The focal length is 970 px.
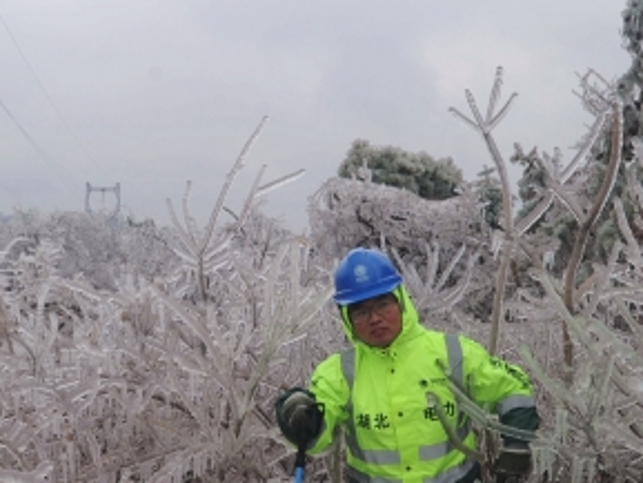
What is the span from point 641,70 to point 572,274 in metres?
14.2

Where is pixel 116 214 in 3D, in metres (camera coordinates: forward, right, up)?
(18.96, -4.07, 0.51)

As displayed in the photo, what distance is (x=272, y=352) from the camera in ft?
11.7

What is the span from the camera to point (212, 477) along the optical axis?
140 inches

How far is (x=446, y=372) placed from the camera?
11.6 ft

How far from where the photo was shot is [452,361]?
11.6 ft

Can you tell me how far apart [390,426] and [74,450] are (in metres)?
1.17

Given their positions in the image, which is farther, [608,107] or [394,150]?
[394,150]

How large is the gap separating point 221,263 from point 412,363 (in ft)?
4.00

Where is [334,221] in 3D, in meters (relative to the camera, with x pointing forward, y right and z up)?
(13.12, 0.15, 0.24)

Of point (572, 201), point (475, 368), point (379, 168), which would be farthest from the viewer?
point (379, 168)

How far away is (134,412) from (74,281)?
2.67ft

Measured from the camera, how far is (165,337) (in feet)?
12.6

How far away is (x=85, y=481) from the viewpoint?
3.36 metres

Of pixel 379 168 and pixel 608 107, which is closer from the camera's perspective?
pixel 608 107

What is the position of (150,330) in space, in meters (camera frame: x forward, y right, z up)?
(4.16, -0.75, -0.39)

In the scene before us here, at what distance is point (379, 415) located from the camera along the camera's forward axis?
3589mm

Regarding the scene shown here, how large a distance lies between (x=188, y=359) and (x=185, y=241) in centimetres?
87

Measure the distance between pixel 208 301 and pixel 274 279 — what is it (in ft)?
1.50

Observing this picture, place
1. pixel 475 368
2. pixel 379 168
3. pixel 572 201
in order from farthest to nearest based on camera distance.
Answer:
pixel 379 168
pixel 475 368
pixel 572 201

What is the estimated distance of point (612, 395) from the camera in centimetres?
285

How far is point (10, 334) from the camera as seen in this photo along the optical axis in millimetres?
4038

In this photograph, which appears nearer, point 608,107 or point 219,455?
point 608,107
